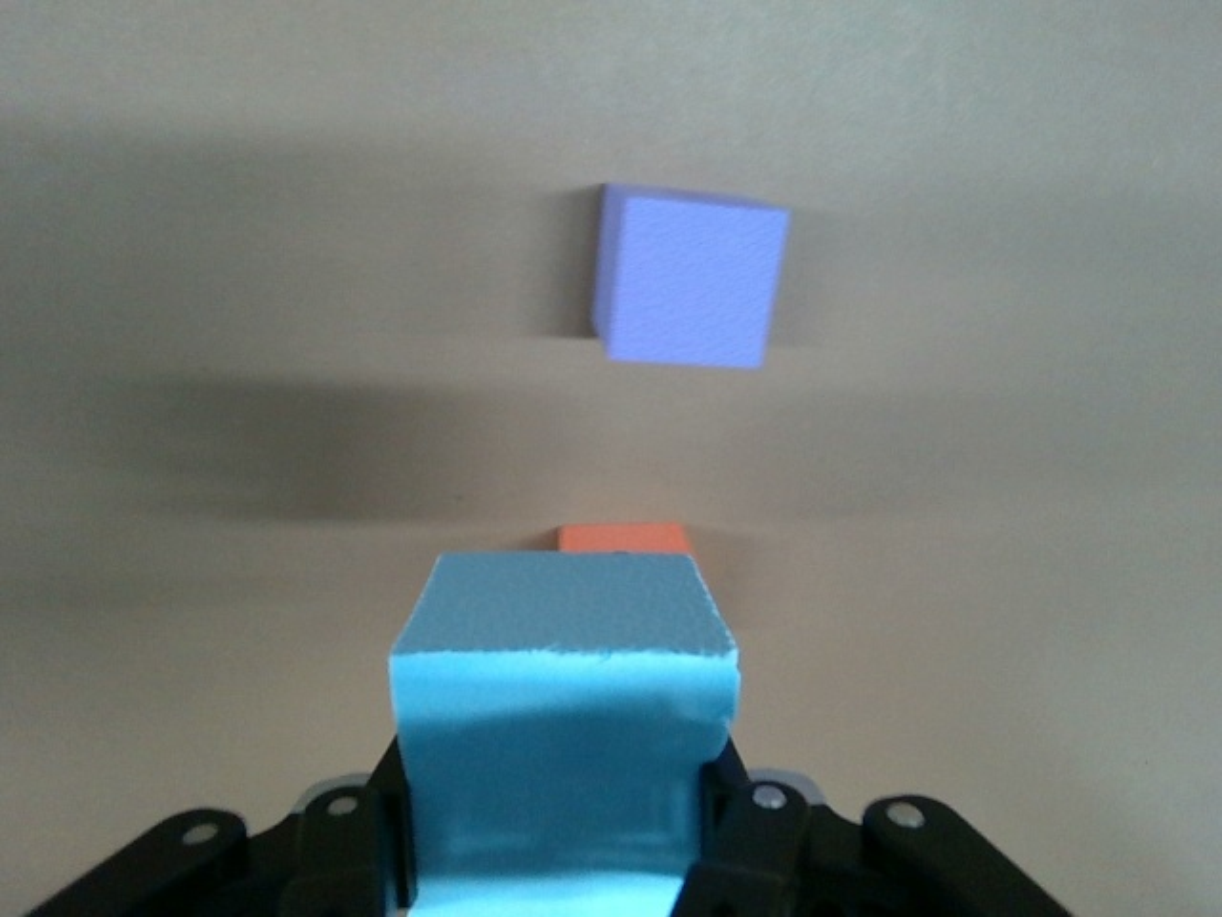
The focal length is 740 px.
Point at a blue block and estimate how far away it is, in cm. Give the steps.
Location: (690, 262)
Edges: (680, 364), (697, 195)
Size in pixels = √((697 - 680)² + (364 - 195)²) = 170 px
True size ≈ 6.1 cm
Distance from the camera = focal length × true size / size in pixels = 740 × 6.1 / 170 = 26.6 cm
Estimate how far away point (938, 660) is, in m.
0.446
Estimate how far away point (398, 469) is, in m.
0.350
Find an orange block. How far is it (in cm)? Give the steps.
Location: (613, 535)
Edges: (558, 538), (686, 538)
Size in pixels = 686 - 558 = 128 px
True size ≈ 6.5 cm
Distance from the camera = focal length × true size / size in pixels = 740 × 6.5 / 128 = 37.6 cm
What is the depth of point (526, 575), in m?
0.166
